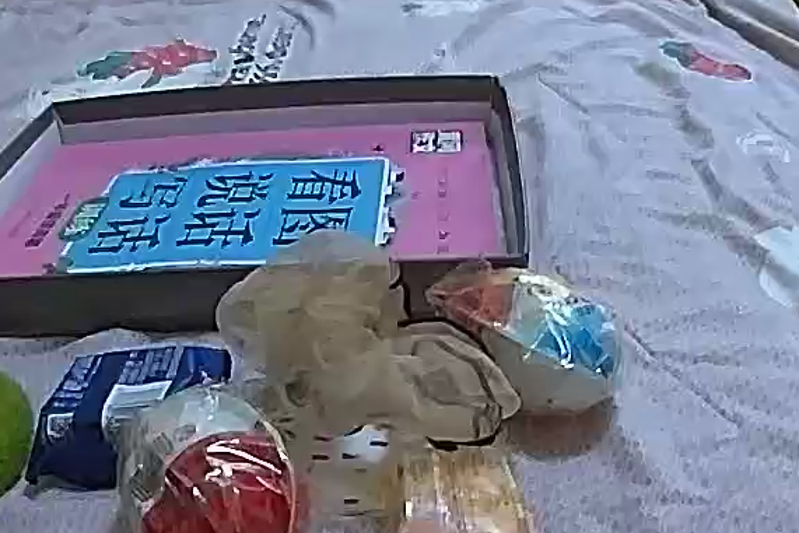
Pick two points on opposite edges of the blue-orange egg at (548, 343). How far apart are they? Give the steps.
True span: about 6.3 cm
Endpoints: (490, 272), (599, 405)
Span in pixels = sqrt((599 - 490)^2 + (405 - 272)^2) = 172 px
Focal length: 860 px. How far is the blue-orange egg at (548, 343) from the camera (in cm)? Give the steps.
Depth = focal length * true span / span in pixels = 860 * 6.3 / 172 = 31.5 cm
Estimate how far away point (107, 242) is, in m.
0.436
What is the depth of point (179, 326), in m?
0.367
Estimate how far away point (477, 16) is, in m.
0.712
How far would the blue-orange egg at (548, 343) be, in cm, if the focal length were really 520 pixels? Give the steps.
Depth = focal length * true span / span in pixels = 520 * 6.3 / 172 = 19.0 cm
